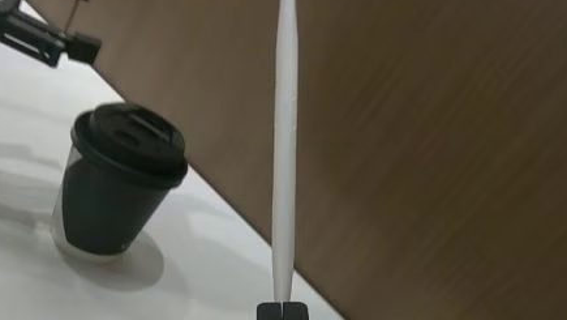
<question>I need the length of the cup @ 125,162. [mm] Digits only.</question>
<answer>119</answer>
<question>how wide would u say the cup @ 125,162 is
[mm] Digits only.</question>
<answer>71</answer>
